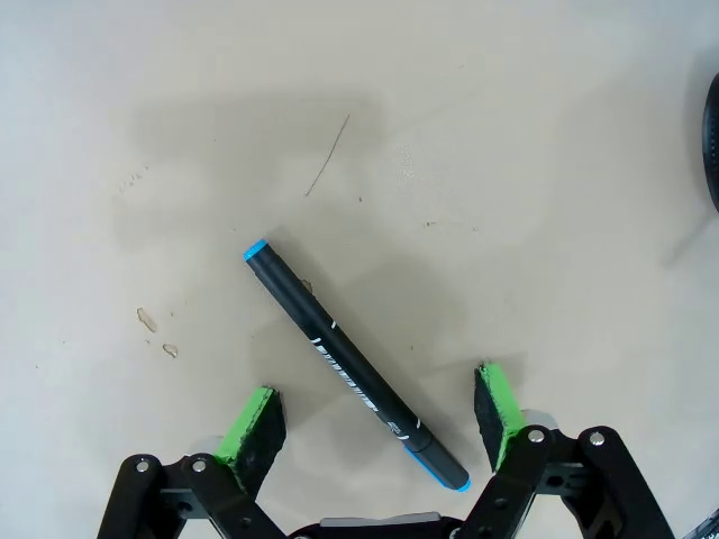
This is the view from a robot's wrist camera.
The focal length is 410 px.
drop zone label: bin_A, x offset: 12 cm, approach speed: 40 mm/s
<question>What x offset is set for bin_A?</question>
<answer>12 cm</answer>
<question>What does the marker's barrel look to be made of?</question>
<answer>It looks like plastic.</answer>
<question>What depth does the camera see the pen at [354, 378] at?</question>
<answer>0.134 m</answer>
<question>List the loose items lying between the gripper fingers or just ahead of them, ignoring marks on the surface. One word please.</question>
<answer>Marker</answer>
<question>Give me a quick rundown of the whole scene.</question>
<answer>A marker with printed text along its barrel lies diagonally on a pale, slightly marked surface. The gripper's two fingers reach in from the bottom edge, and part of a dark rounded object shows at the right edge.</answer>
